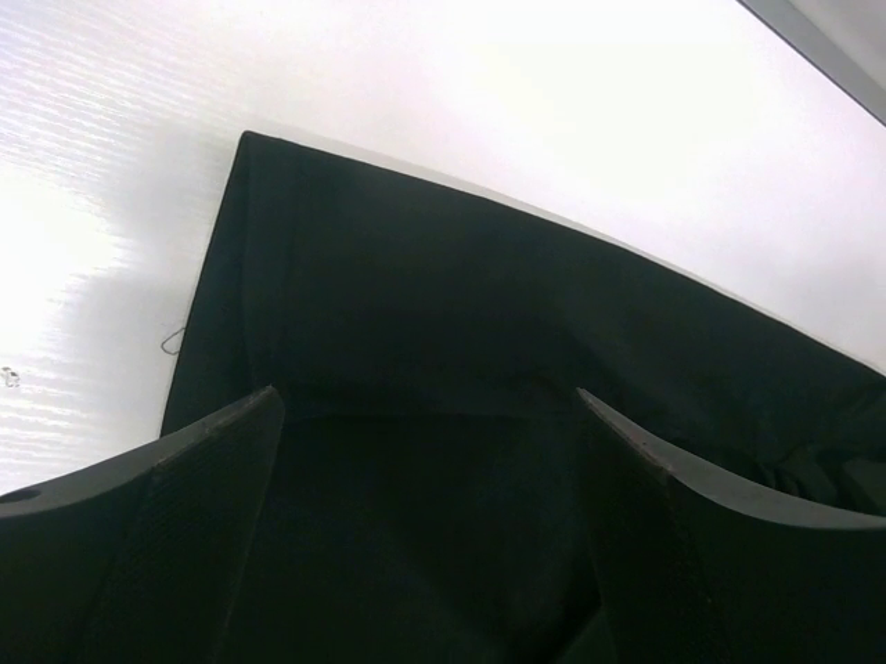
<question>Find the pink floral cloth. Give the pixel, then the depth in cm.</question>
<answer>No pink floral cloth in this image.</answer>
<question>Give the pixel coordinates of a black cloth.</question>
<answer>column 457, row 291</answer>
